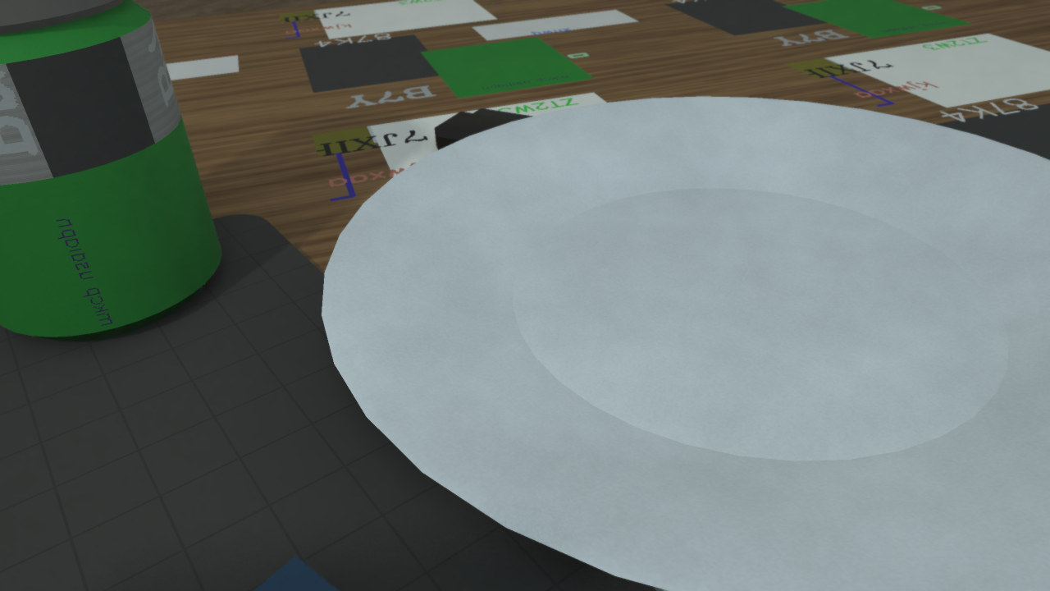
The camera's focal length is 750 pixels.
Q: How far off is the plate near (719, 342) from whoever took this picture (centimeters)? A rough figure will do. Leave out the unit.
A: 19
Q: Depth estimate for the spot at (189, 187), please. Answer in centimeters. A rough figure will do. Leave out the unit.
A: 21
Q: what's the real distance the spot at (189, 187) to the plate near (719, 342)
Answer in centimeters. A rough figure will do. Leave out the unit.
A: 15
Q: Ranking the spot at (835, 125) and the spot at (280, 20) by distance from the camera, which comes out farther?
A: spot at (280, 20)
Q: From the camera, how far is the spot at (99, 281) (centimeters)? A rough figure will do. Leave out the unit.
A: 19
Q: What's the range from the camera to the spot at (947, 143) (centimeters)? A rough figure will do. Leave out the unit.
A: 26
